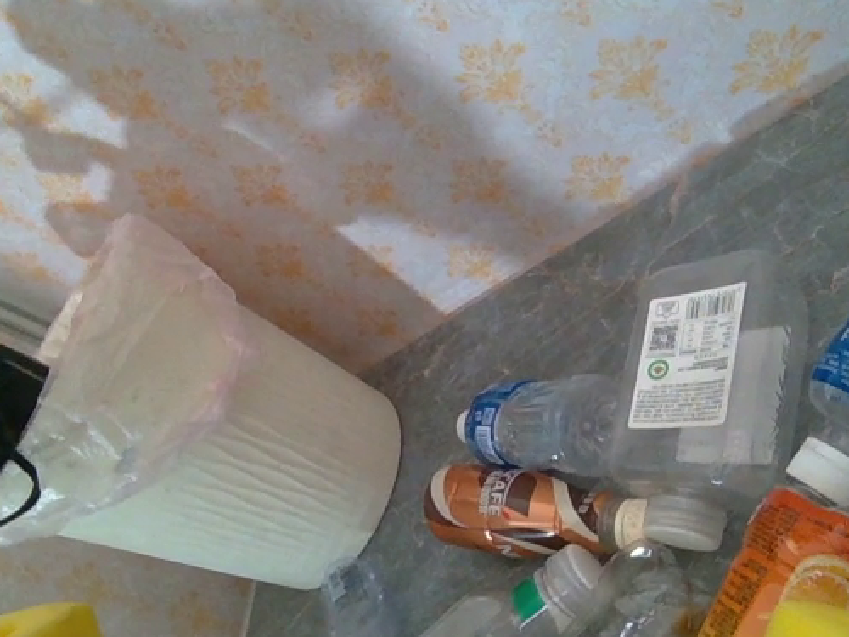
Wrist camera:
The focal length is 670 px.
Input: Estimate the straight-line distance from the gripper tips to the brown-labelled bottle @ [534, 512]. (in cm) Leave out the unit.
Output: 32.9
Input: Check whether the barcode bottle @ [712, 364] sits less than 20cm away from the jaw tips. Answer yes or no.
Output: no
Input: How big is the sideways gap from the hand to the blue-labelled bottle @ [527, 423], and which way? (in cm) Leave out the unit. Positive means right.
Output: +6.2
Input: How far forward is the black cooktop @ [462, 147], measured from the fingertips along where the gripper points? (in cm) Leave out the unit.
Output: not in frame
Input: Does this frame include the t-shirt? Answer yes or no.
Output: no
